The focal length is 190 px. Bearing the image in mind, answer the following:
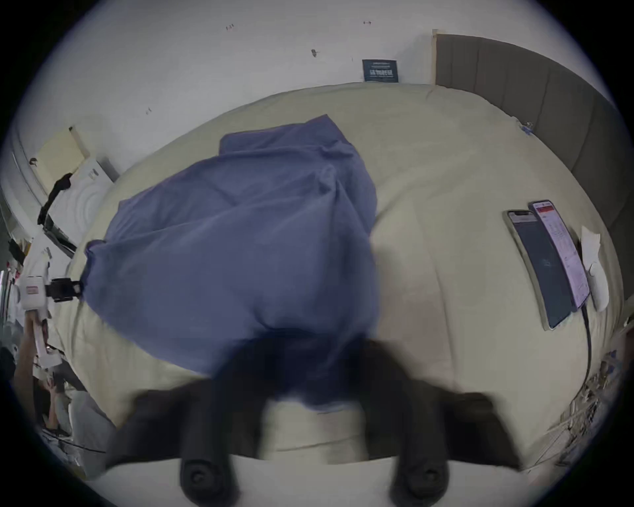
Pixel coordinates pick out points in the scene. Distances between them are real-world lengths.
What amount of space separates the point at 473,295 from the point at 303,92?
2.680 feet

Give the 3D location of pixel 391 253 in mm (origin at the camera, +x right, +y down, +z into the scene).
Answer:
(62, 0, 149)

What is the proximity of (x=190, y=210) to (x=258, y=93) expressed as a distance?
2.893 feet

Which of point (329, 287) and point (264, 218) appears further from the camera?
point (264, 218)

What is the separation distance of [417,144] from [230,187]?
0.851ft

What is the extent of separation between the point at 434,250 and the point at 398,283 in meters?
0.05

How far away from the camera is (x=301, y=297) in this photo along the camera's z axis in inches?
5.14

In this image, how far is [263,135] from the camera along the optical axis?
0.23 meters

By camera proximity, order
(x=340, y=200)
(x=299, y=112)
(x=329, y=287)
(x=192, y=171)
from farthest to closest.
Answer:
(x=299, y=112) → (x=192, y=171) → (x=340, y=200) → (x=329, y=287)

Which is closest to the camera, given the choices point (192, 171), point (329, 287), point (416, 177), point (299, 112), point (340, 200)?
point (329, 287)

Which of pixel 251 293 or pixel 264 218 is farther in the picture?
pixel 264 218

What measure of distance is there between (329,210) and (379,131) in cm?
20.7

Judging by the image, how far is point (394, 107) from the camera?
0.31 metres

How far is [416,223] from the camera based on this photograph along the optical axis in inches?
6.22

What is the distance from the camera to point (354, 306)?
0.12 meters

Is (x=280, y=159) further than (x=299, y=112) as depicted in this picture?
No

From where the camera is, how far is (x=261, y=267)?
0.15m

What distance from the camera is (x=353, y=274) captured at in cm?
13.0

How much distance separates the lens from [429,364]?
0.337 ft

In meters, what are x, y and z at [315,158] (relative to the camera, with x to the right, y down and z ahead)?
(-0.001, -0.106, 0.193)

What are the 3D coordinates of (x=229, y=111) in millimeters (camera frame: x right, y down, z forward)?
(-416, -682, 665)

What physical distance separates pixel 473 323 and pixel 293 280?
0.485 feet

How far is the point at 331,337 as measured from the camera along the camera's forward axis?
0.12 m
